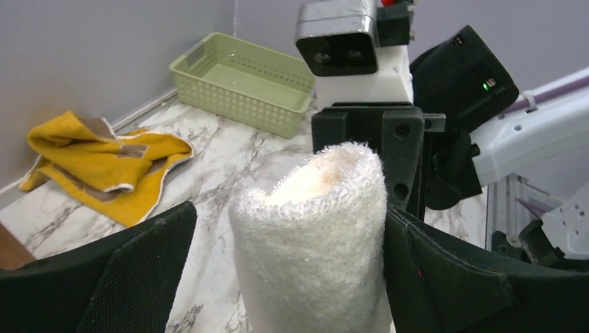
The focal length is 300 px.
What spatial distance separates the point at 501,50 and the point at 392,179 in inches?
23.43

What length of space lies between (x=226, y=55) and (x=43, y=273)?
2.590 feet

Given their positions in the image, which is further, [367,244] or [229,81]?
[229,81]

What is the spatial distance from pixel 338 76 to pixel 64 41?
46.8cm

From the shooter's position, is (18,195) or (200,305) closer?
(200,305)

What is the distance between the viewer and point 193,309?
401mm

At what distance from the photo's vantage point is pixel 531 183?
0.716 metres

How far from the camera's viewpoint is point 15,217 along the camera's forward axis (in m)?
0.439

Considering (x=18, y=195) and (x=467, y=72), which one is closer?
(x=467, y=72)

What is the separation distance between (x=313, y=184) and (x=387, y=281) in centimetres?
5.5

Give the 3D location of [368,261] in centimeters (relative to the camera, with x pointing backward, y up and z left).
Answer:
(-11.3, -3.6, -2.8)

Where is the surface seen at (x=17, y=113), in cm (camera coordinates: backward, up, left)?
(-43.7, 7.6, 39.7)

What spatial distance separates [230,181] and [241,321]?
0.793 feet

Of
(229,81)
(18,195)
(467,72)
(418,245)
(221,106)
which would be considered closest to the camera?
(418,245)

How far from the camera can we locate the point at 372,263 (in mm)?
115

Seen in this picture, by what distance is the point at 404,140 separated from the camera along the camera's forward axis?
0.164m

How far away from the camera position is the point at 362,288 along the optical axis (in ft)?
0.374

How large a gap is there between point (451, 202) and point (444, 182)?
27mm

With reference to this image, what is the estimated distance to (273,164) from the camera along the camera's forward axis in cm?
60.7

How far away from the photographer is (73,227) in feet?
1.458

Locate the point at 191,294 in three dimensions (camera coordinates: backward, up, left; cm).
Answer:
(-41.3, -17.5, 14.0)

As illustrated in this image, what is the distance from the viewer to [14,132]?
44.5 centimetres

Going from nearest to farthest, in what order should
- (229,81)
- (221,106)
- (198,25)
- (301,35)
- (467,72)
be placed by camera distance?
(301,35)
(467,72)
(221,106)
(198,25)
(229,81)
